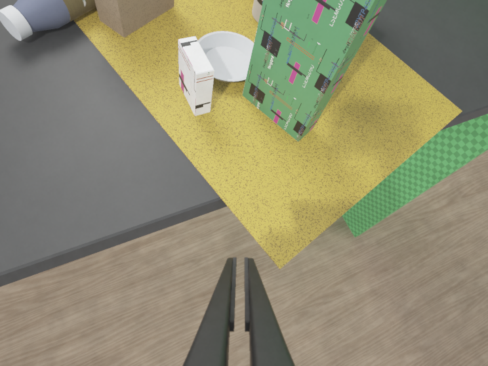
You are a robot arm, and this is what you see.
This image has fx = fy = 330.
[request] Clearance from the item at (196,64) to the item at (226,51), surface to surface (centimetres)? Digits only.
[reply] 1
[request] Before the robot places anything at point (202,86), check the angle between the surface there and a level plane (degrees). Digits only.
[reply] 90
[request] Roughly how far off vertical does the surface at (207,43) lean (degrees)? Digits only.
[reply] 40
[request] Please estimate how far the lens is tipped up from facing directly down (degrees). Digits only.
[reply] 29
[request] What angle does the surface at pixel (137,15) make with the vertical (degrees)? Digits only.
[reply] 0
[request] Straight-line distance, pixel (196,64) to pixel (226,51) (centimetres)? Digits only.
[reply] 11
